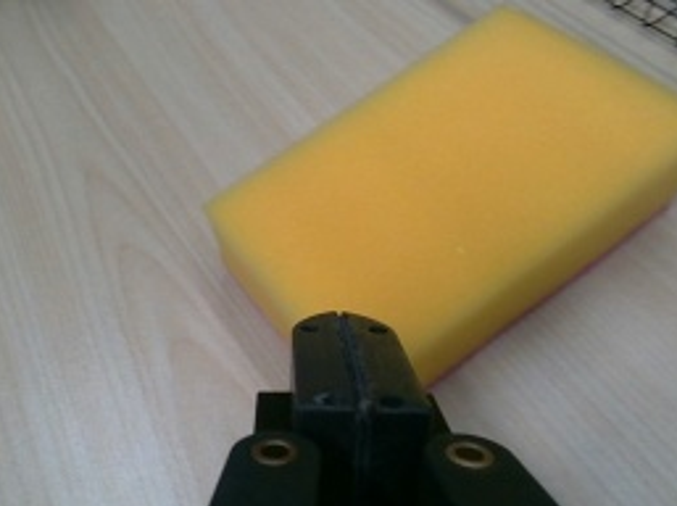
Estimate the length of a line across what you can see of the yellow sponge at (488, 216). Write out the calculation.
Physical size ≈ 6.9 cm
Endpoints: (390, 84), (546, 294)
Size in pixels = √((546 - 390)² + (294 - 84)²) = 262 px
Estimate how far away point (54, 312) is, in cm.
18.6
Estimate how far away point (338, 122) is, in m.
0.154
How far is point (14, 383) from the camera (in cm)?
17.6
